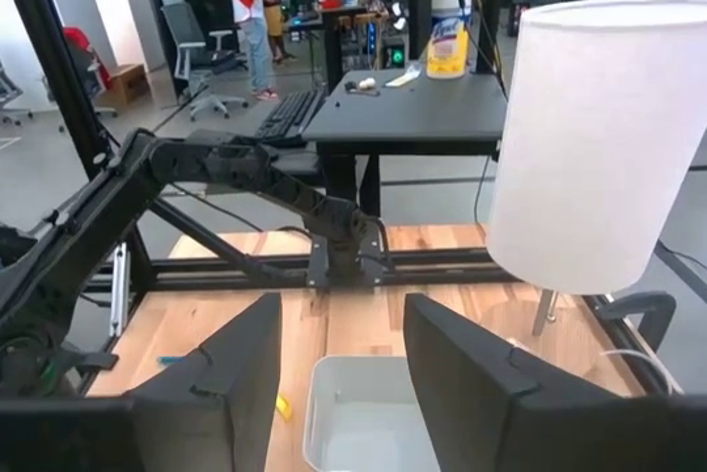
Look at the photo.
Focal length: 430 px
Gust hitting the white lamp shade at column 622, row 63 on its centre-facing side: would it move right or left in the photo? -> Right
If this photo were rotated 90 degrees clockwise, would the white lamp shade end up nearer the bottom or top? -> Bottom
